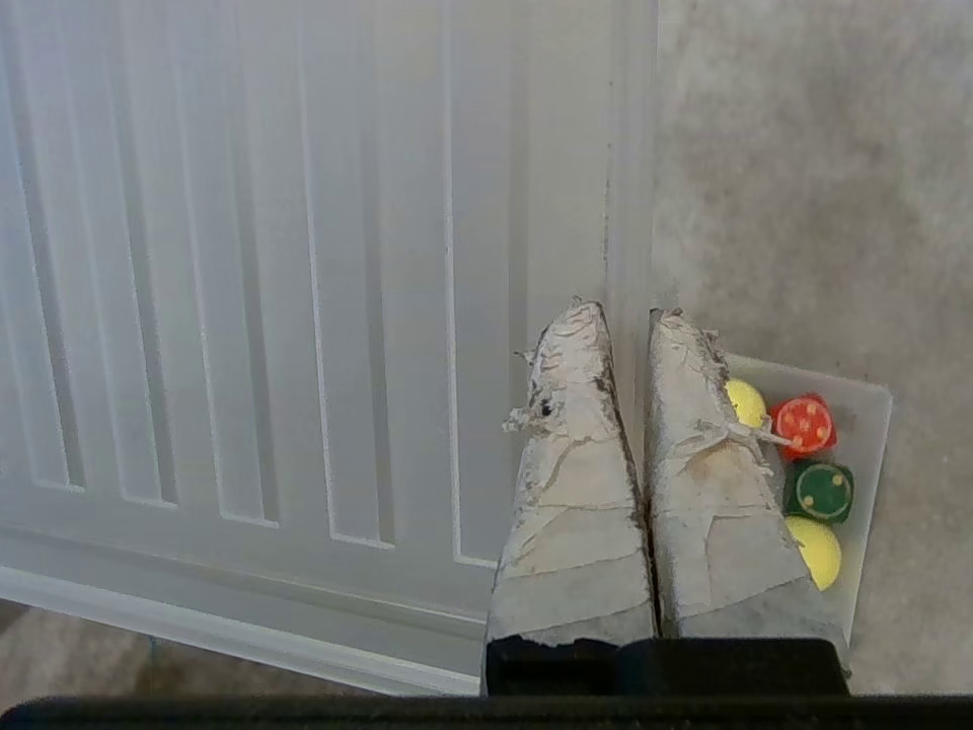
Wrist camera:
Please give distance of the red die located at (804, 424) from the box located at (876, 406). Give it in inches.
2.4 inches.
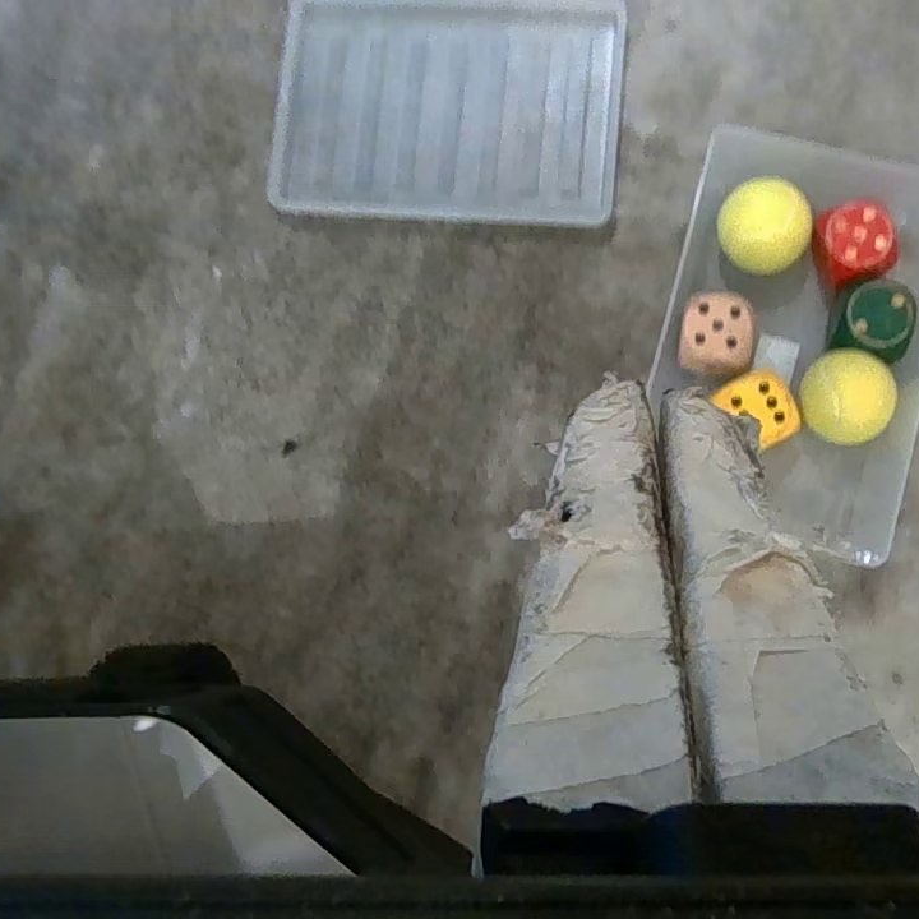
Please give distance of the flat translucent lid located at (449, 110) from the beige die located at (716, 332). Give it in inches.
11.4 inches.
